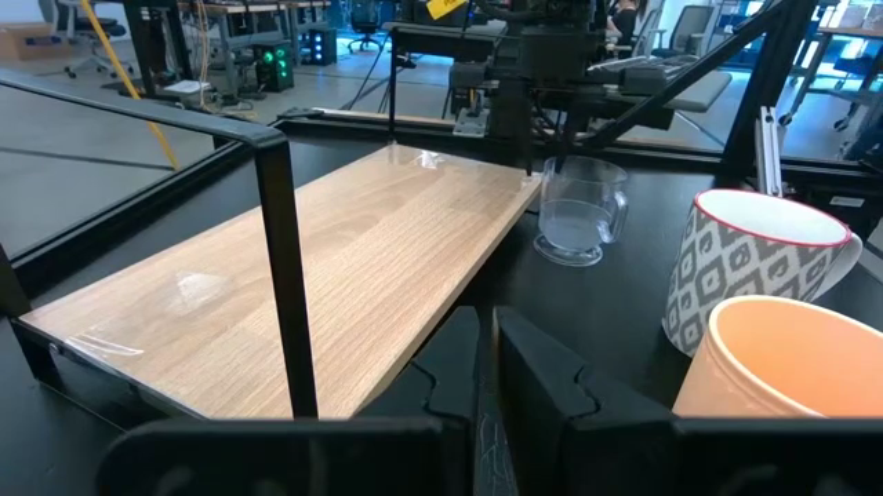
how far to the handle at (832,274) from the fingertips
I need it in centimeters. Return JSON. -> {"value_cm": 28.7}
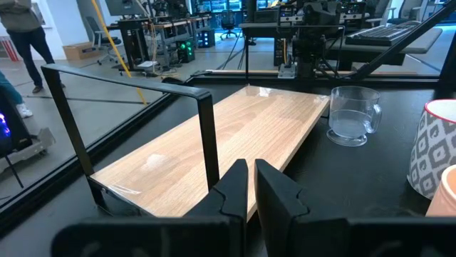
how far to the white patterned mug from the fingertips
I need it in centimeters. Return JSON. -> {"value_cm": 25.9}
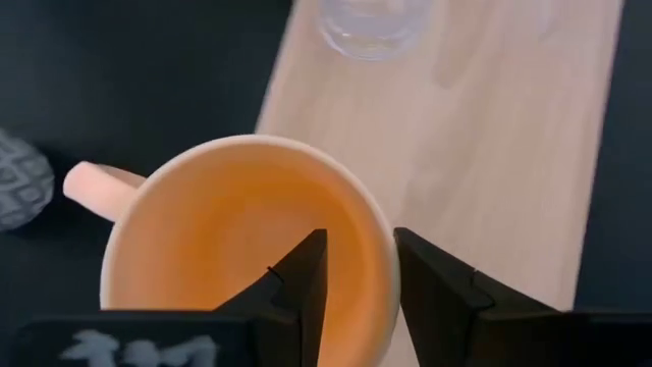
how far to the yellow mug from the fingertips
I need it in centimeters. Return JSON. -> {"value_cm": 5.6}
